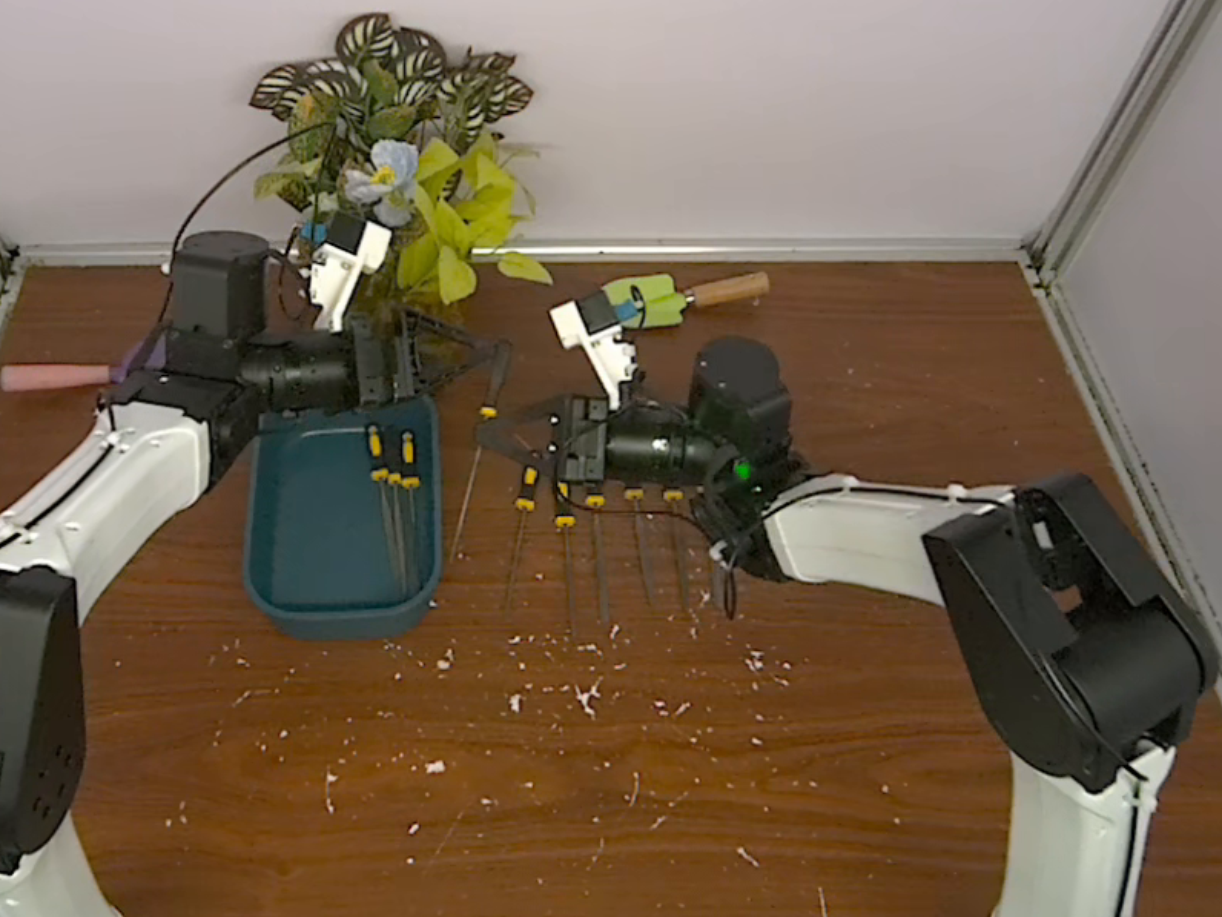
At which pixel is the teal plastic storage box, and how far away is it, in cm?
(335, 556), 99.8 cm
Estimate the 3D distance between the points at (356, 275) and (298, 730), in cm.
37.7
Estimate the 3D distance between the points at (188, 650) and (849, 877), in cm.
55.2
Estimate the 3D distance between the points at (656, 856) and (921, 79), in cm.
76.6
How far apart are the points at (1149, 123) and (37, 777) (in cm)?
113.8
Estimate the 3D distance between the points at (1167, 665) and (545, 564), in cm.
53.4
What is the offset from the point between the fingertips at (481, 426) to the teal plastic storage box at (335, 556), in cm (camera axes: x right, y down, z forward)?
-12.8, 12.6, 14.1
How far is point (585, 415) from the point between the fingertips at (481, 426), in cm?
8.3
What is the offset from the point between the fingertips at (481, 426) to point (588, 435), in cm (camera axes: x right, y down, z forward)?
7.6, 0.3, -5.8
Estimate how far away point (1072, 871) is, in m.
0.58
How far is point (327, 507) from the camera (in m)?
1.03
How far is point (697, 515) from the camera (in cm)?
78.4
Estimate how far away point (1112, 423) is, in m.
1.16
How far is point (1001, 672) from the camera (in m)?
0.54
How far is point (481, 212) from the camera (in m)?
0.98
